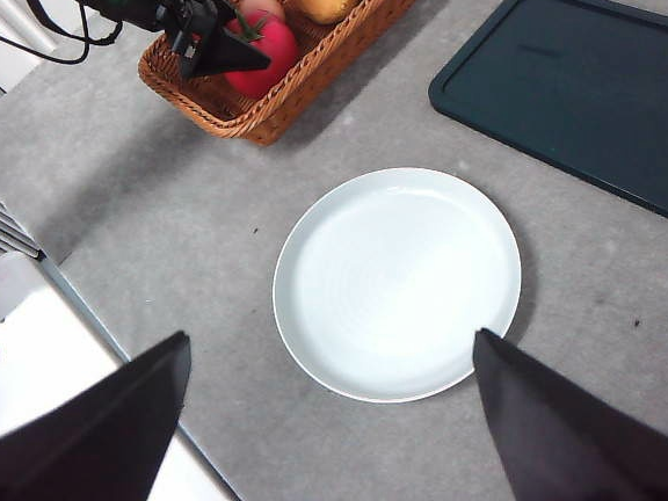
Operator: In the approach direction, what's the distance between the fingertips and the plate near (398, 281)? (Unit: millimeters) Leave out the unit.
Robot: 247
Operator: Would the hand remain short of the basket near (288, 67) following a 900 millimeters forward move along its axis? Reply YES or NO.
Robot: NO
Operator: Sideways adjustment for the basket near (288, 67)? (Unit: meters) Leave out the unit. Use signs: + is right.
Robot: -0.041
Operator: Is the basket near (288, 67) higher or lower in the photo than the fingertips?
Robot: higher
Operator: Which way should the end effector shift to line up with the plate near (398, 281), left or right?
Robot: right
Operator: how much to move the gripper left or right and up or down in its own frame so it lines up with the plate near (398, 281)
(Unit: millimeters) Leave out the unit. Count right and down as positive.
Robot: [50, 113]
